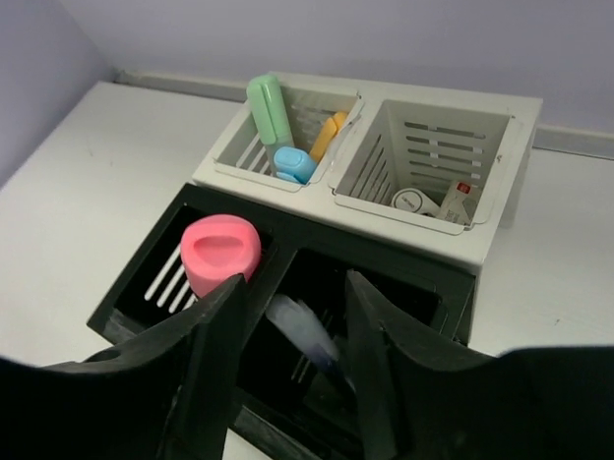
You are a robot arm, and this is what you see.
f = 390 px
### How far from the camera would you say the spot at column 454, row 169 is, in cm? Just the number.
26.0

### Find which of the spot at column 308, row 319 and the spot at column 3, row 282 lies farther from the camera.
spot at column 3, row 282

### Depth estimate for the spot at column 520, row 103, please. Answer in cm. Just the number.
20.8

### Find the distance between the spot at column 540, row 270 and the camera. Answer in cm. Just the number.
28.3

